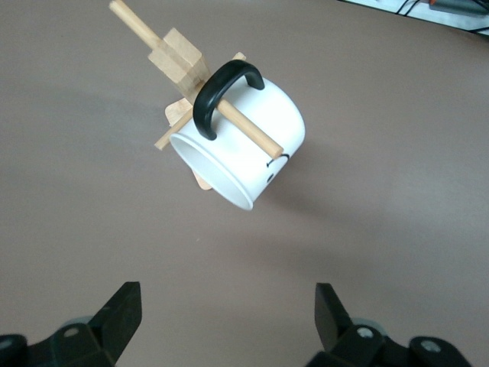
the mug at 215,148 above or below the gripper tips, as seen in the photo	above
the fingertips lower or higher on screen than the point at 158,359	higher
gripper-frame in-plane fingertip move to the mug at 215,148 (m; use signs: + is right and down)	(-0.014, -0.085)
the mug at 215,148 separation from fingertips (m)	0.111
